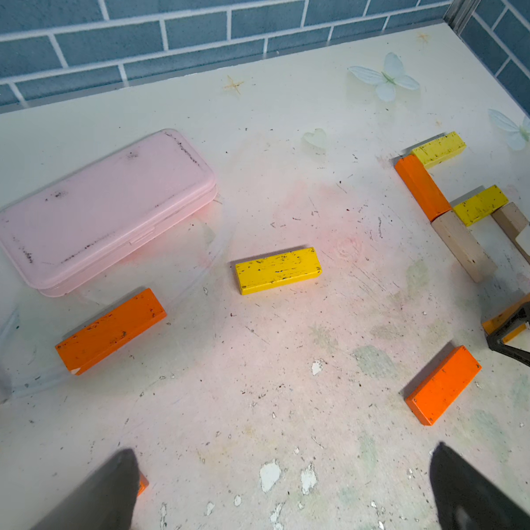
How wide is the pink case, for grasping purposes? [cm] Answer in a sentence.
Answer: The true width of the pink case is 9.2 centimeters.
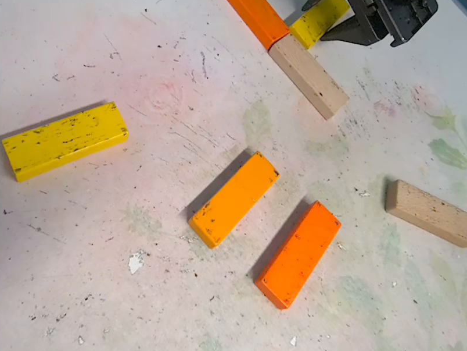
How wide is the yellow block seen at 42,149, for grasping purposes? [cm] Answer in a sentence.
Answer: The true width of the yellow block seen at 42,149 is 3.2 centimeters.
